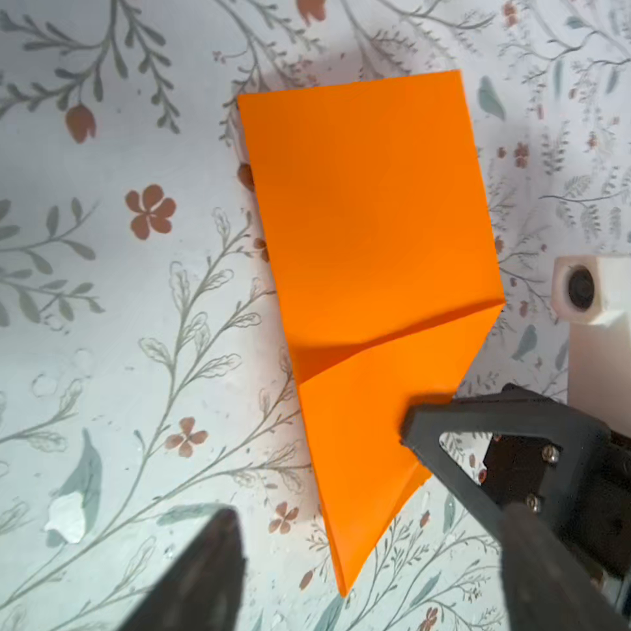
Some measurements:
in the cam frame, jaws up or down toward the thin bright orange paper sheet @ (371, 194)

up

Tell me the along-axis distance from the gripper's tips to the thin bright orange paper sheet. A rough figure will do.

around 11 centimeters

